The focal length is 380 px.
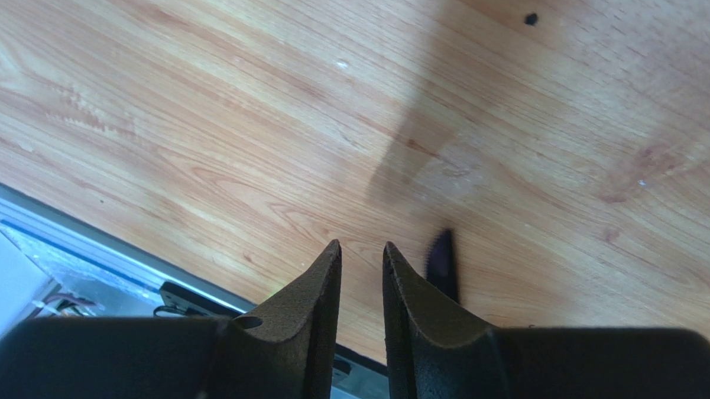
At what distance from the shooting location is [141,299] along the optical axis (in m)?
0.45

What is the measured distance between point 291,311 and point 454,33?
0.08 m

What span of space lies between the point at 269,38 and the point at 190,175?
109mm

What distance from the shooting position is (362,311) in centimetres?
26.5

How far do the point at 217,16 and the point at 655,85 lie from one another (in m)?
0.12

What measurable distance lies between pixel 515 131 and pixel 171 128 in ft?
0.48

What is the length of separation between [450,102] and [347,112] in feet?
0.12

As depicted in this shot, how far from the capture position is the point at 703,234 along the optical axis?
0.12 meters

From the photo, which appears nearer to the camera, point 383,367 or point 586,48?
point 586,48

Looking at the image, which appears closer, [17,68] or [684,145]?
[684,145]

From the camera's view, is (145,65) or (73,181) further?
(73,181)

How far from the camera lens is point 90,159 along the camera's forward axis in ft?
0.75

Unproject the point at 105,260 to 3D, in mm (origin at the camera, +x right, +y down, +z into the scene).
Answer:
(-252, 62, 389)

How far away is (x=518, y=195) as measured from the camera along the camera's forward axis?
0.13m

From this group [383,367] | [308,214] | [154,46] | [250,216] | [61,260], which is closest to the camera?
[154,46]

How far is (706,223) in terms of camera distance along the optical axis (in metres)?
0.11

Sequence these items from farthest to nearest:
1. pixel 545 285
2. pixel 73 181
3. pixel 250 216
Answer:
pixel 73 181 → pixel 250 216 → pixel 545 285

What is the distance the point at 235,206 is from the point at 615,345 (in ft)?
0.66

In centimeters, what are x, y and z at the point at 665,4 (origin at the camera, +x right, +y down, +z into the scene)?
(6.5, -4.1, 7.8)

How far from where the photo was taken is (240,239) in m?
0.24

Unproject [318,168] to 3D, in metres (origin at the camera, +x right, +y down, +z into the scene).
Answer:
(-0.015, -0.013, 0.160)

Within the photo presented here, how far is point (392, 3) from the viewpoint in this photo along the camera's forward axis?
0.10 metres

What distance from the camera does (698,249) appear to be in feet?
0.40
